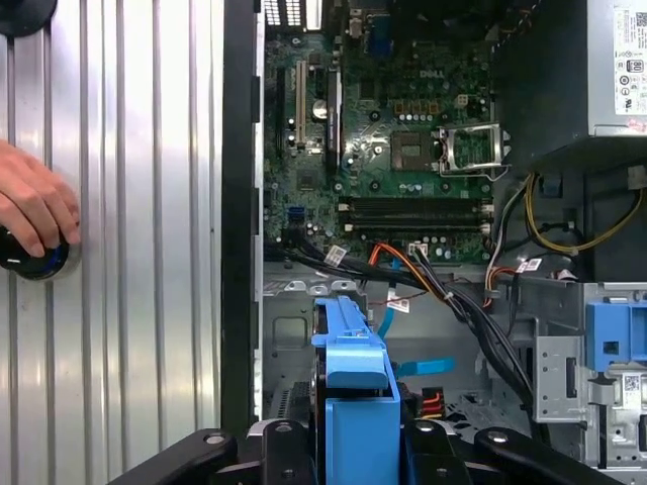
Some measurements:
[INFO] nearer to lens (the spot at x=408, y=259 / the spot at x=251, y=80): the spot at x=251, y=80
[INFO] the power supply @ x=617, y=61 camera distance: 28.8 cm
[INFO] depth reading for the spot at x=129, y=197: 43.6 cm
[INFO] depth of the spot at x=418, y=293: 38.5 cm
